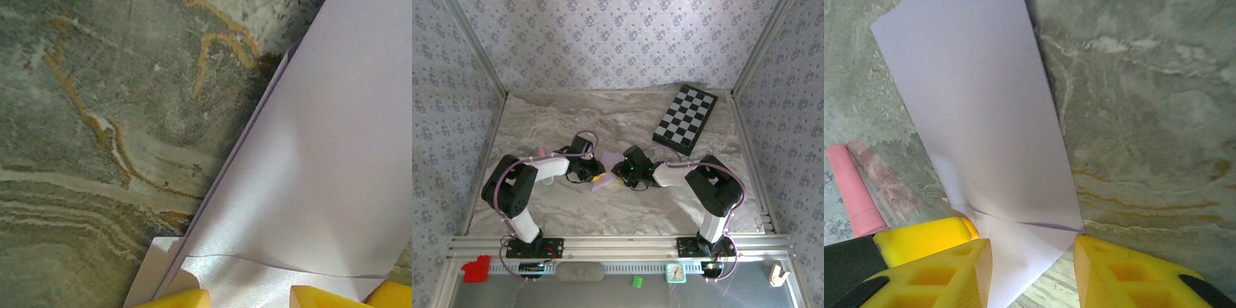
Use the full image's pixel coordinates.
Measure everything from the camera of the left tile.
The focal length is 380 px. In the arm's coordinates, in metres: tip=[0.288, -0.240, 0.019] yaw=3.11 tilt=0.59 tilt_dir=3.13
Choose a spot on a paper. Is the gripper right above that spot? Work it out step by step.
Paper: at (389, 127)
Where the gripper would land: (236, 297)
Offset right in the picture ≈ 0.049 m
Offset up in the picture ≈ 0.037 m
Picture right, in the arm's axes = (cos(yaw), sin(yaw)) = (cos(3.11), sin(3.11)) = (-1.000, 0.032)
Picture up, in the arm's axes = (-sin(yaw), cos(yaw)) = (-0.032, -1.000)
Move = offset right × picture right + offset up × picture up = 0.049 × (-1.000, 0.032) + 0.037 × (-0.032, -1.000) = (-0.050, -0.035) m
Target = tip + move = (0.288, -0.240) + (-0.050, -0.035) = (0.238, -0.275) m
Length of the move = √((-0.050)² + (-0.035)²) = 0.061 m
Lined up (within 0.02 m)? 0.061 ≥ 0.02, so no
